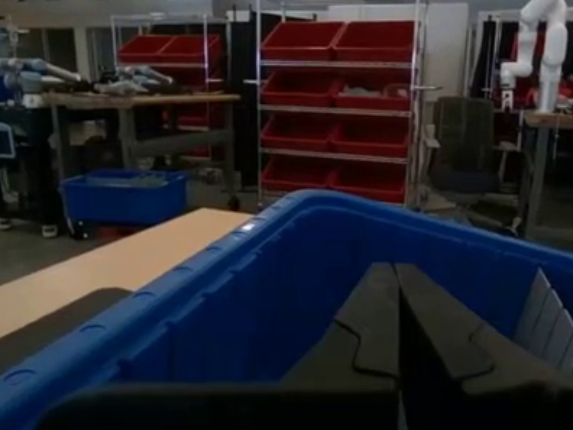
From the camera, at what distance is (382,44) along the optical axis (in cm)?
309.0

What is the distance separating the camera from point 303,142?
11.026ft

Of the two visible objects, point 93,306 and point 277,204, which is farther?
point 93,306

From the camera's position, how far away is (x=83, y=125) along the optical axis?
134.56 inches

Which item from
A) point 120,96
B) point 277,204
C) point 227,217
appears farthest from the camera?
point 120,96

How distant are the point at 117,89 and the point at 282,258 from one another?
9.848ft

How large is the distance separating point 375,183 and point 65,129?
6.886 feet

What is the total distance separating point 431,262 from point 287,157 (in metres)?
3.16

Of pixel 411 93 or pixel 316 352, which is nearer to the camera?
pixel 316 352

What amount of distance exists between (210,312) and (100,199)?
8.325 ft

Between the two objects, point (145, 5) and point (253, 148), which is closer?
point (253, 148)

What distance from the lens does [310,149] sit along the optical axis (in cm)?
334.9

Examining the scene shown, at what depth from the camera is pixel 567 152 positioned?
2.95m

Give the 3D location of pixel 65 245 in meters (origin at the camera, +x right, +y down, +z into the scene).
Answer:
(-1.355, 0.187, 3.123)

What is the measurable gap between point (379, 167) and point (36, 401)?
10.637ft

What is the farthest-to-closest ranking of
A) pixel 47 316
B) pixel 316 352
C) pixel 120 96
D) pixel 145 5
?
pixel 145 5 → pixel 120 96 → pixel 47 316 → pixel 316 352

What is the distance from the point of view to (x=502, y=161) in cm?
325.7

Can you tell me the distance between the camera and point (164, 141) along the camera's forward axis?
10.835 ft

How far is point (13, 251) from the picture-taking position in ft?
9.95

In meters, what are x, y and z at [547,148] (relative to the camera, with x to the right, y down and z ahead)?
(1.313, -0.335, 2.188)

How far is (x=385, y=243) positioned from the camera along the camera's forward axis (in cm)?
42.2

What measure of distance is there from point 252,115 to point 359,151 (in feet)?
3.22

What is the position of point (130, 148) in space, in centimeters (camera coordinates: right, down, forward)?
(-94.9, -41.5, 305.0)
